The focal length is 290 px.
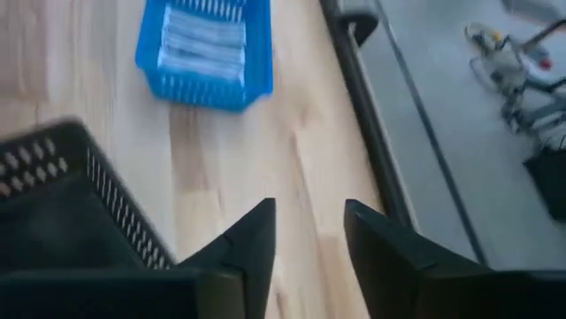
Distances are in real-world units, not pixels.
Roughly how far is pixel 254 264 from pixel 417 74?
88.01 inches

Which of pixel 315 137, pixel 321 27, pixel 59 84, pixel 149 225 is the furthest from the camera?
pixel 321 27

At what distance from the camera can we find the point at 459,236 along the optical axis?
1563 mm

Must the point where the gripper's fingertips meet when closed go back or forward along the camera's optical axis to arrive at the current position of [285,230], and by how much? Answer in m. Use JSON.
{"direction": "forward", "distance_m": 0.165}

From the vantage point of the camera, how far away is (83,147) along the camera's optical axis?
0.194m

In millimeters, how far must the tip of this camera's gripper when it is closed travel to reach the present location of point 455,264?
56

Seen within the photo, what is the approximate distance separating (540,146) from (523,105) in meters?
0.355

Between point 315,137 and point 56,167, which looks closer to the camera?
point 56,167

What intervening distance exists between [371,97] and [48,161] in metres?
0.341

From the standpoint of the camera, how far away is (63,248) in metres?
0.201

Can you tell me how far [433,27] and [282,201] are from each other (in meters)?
2.658

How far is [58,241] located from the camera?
0.663 ft

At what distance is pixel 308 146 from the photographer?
0.323 m

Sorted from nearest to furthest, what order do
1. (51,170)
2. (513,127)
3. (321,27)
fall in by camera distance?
(51,170)
(321,27)
(513,127)

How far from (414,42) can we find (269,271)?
245.6 cm

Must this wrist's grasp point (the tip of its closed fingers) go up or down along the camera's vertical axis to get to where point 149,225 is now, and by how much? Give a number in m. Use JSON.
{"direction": "down", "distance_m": 0.023}

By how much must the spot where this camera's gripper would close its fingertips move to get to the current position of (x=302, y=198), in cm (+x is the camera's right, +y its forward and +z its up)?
(0.9, 18.6, -2.0)

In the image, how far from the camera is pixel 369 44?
1.902m

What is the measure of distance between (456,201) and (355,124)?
1.611 metres

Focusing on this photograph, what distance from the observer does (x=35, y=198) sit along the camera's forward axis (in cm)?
20.6

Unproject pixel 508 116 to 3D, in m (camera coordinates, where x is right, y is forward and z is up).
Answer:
(1.786, 2.262, 0.348)

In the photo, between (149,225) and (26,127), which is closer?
(149,225)

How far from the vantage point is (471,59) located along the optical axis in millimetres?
2393

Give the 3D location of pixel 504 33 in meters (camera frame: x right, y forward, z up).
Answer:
(2.201, 2.833, 1.264)

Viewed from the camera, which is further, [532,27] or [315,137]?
[532,27]

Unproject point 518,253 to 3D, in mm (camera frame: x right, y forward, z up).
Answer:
(1404, 1698, -558)

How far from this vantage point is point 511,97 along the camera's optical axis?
2.349m
